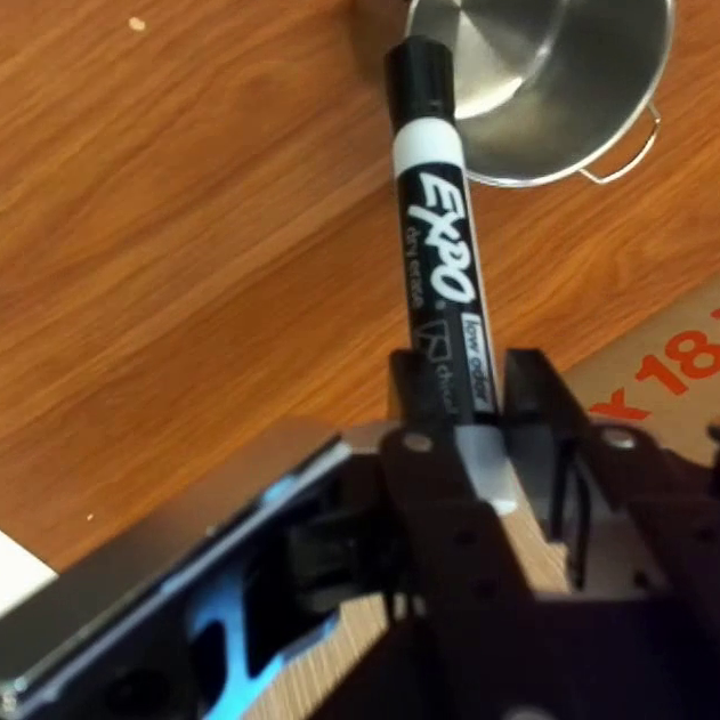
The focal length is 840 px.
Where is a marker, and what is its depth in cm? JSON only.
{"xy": [443, 301], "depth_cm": 18.0}
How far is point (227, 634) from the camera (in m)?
0.100
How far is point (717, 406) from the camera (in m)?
0.390
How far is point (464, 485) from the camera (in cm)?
11.4
